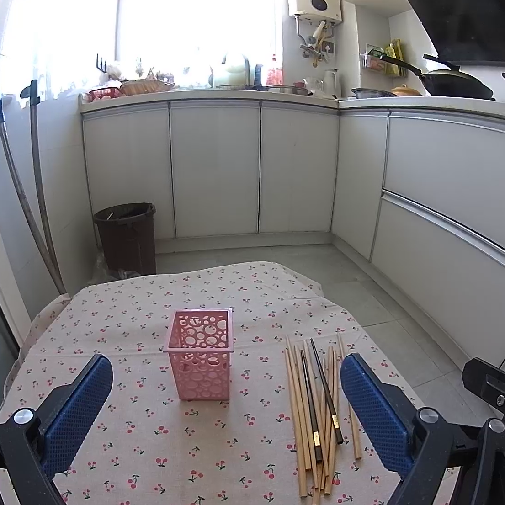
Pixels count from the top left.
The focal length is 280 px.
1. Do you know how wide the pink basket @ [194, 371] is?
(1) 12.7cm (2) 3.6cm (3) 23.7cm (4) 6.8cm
4
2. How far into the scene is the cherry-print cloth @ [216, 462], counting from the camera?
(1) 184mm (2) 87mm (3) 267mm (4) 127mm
3
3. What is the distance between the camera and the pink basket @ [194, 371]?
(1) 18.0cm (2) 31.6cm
2
